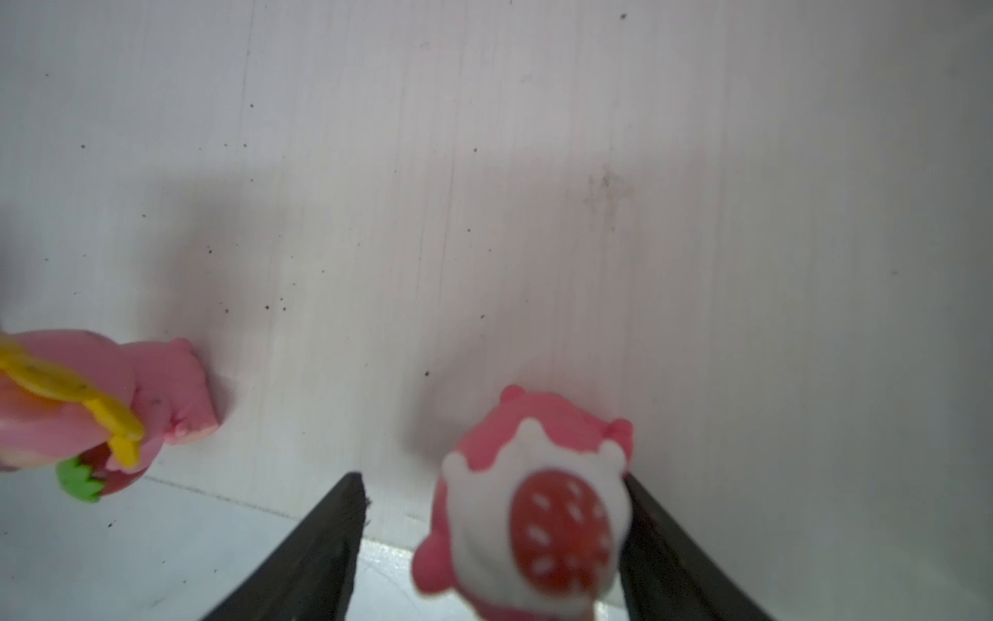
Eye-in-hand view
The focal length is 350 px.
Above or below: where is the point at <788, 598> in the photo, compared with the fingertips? Below.
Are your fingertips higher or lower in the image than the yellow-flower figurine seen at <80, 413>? Lower.
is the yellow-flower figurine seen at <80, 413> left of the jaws Yes.
